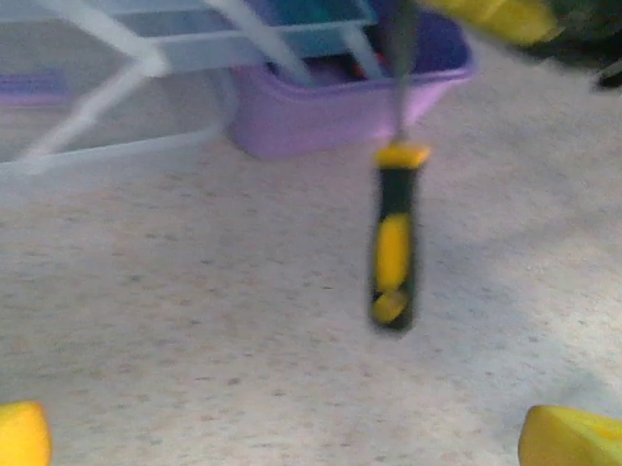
> Please report the distance between the lens and pixel (289, 373). In millimeters, please. Number only.
262
> Work out how far pixel (244, 161) is from pixel (289, 373). In millimeters, please. Number only.
133
> Distance of pixel (483, 85) from the lens? In millimeters, please. Number only.
433
> I'm wondering how far pixel (483, 85) is from pixel (0, 290). In millimeters, please. Number only.
391
> For this image, determine the depth of pixel (449, 448). In millimeters, please. Number only.
278
> How far away does pixel (244, 161) sit from the point where this was shot? In millimeters, please. Number only.
310
